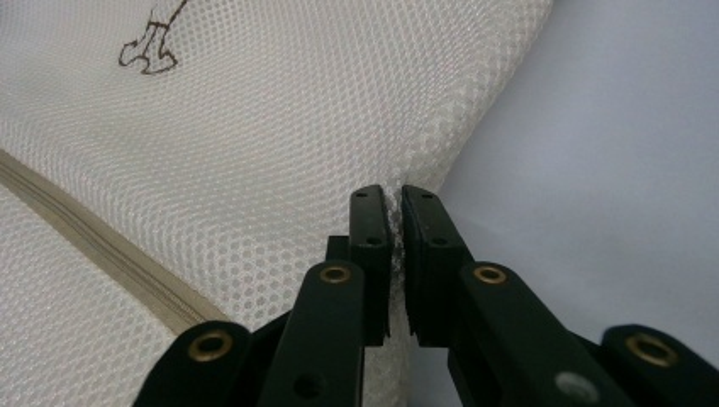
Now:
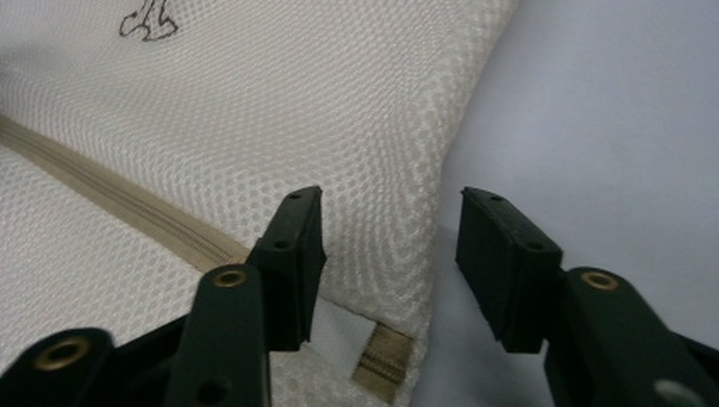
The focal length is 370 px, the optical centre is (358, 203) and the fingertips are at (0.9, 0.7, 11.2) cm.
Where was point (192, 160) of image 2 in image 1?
[176, 215]
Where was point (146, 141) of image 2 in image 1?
[133, 189]
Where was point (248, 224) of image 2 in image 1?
[227, 291]
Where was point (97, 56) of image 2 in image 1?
[94, 87]
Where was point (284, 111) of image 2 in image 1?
[275, 166]
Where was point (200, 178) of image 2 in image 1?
[183, 237]
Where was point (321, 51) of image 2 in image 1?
[319, 100]
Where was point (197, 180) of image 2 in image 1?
[180, 238]
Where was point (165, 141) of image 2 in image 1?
[152, 191]
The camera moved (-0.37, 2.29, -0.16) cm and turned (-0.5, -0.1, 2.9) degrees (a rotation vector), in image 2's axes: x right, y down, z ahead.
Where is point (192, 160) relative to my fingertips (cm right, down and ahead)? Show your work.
Match in image 1: (176, 215)
Lens distortion: small
Corrected for the turn = (176, 215) rotated by (0.5, 0.1, -2.9) degrees = (178, 221)
Parallax in y = 221 − 160 = 61 px
Pixels from centre = 221 − 203 = 18 px
Depth = (focal length × move down − pixels from centre × move ahead) / parallax = (370 × 2.29 − 18 × (-0.16)) / 61 = (847.3 − (-2.88)) / 61 = 850.18 / 61 = 13.9 cm
Right of the camera = (x − centre x) × depth / focal length = (192 − 358) × 13.9 / 370 = -6.2 cm
Down from the camera = (y − centre y) × depth / focal length = (160 − 203) × 13.9 / 370 = -1.6 cm
From the fingertips = (right, down, depth) − fingertips = (-6.2, -1.6, 13.9) − (0.9, 0.7, 11.2) = (-7.1, -2.3, 2.7) cm
Between the fingers? no
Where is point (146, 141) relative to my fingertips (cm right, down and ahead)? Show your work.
Match in image 1: (133, 189)
Lens distortion: small
Corrected for the turn = (133, 189) rotated by (0.5, 0.1, -2.9) degrees = (133, 197)
Parallax in y = 197 − 141 = 56 px
Pixels from centre = 197 − 203 = -6 px
Depth = (focal length × move down − pixels from centre × move ahead) / parallax = (370 × 2.29 − (-6) × (-0.16)) / 56 = (847.3 − 0.96) / 56 = 846.34 / 56 = 15.1 cm
Right of the camera = (x − centre x) × depth / focal length = (146 − 358) × 15.1 / 370 = -8.7 cm
Down from the camera = (y − centre y) × depth / focal length = (141 − 203) × 15.1 / 370 = -2.5 cm
From the fingertips = (right, down, depth) − fingertips = (-8.7, -2.5, 15.1) − (0.9, 0.7, 11.2) = (-9.6, -3.2, 3.9) cm
Between the fingers? no
